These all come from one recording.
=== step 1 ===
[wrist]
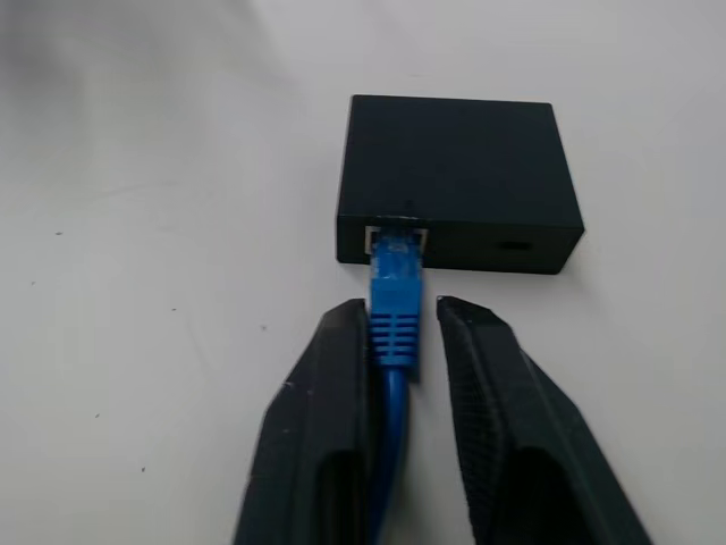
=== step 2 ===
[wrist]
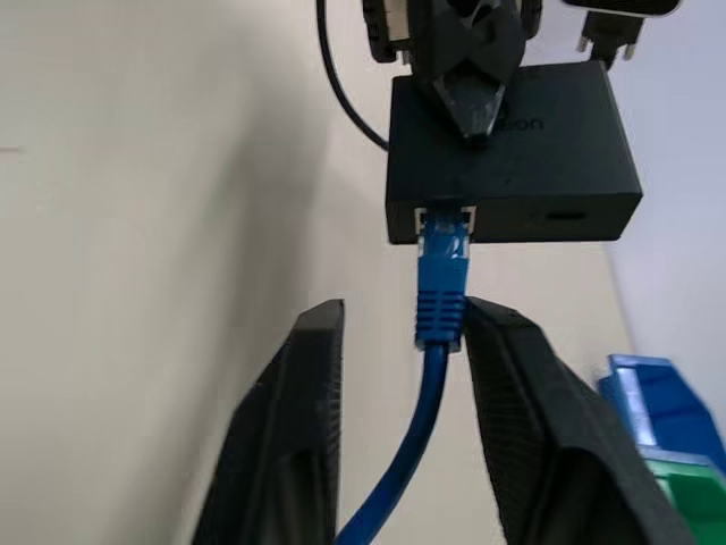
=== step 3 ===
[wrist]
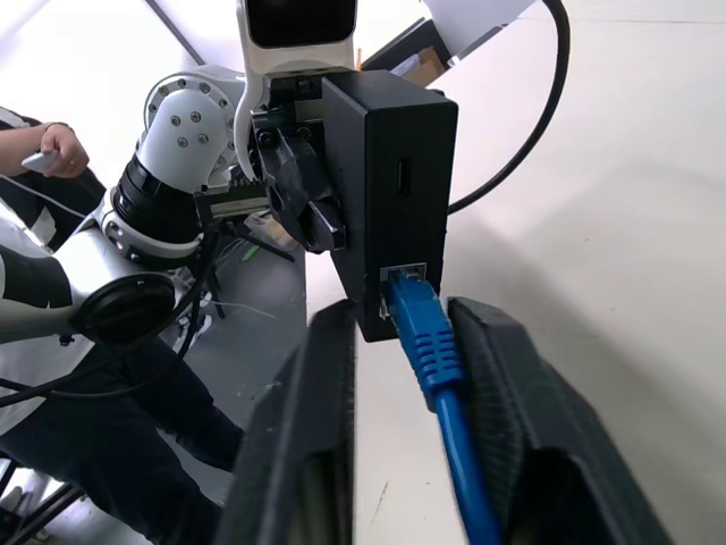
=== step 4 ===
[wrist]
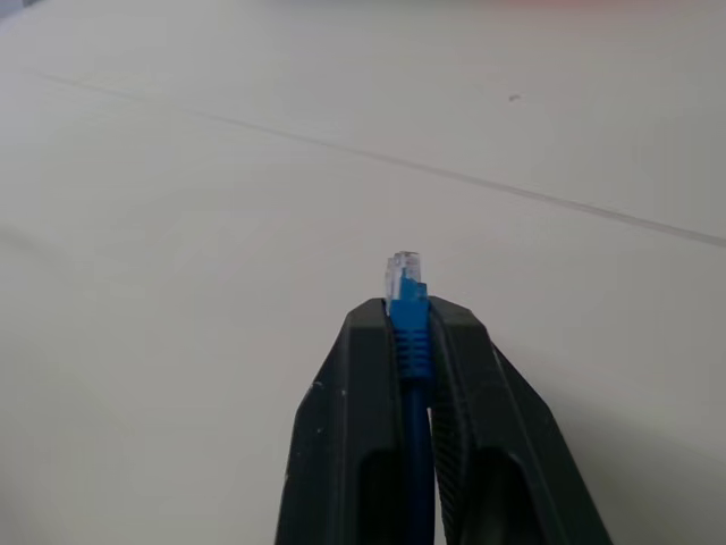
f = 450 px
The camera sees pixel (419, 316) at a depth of 9 cm.
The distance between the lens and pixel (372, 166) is 23 cm.
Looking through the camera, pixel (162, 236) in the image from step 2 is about 19 cm away.
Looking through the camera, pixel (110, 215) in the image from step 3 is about 25 cm away.
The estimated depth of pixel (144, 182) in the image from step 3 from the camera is 25 cm.
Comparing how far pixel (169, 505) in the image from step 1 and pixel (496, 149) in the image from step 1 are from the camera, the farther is pixel (496, 149) in the image from step 1.
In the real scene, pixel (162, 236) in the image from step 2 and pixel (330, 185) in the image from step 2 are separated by 13 cm, point to point.
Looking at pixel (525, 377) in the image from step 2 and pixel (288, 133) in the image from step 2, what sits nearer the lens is pixel (525, 377) in the image from step 2.
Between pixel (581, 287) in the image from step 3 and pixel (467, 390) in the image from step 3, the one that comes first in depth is pixel (467, 390) in the image from step 3.
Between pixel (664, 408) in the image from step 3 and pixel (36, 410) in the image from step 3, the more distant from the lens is pixel (36, 410) in the image from step 3.
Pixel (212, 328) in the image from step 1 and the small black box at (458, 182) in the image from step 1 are 7 cm apart.
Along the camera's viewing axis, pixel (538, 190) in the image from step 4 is 20 cm out.
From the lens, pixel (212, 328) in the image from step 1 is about 11 cm away.
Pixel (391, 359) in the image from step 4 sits 7 cm from the camera.
